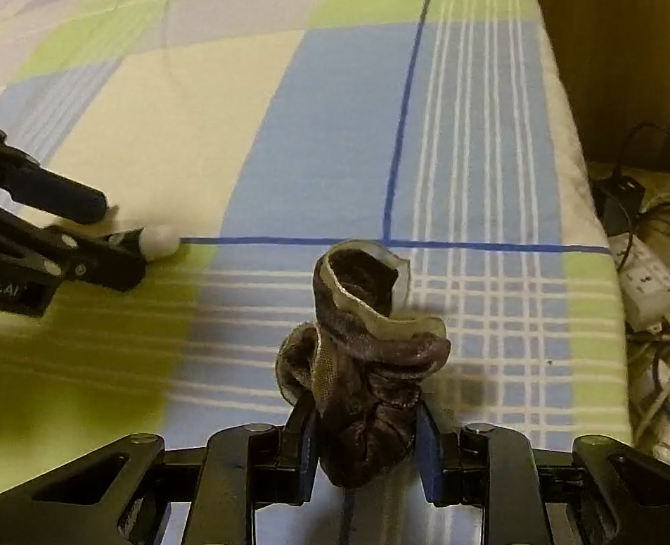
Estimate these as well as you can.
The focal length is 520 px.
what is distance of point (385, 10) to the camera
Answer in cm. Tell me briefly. I'd say 32.0 centimeters.
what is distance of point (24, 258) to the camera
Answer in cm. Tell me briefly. I'd say 15.2 centimeters.
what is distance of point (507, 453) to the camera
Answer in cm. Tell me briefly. I'd say 8.3 centimeters.
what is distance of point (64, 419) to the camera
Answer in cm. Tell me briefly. I'd say 19.7 centimeters.
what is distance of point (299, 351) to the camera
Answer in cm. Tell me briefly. I'd say 14.5 centimeters.
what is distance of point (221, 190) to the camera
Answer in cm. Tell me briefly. I'd say 25.2 centimeters.
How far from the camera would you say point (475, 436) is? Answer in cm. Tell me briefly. Looks like 9.4 centimeters.
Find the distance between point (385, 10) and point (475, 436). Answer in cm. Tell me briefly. It comes to 30.6 centimeters.
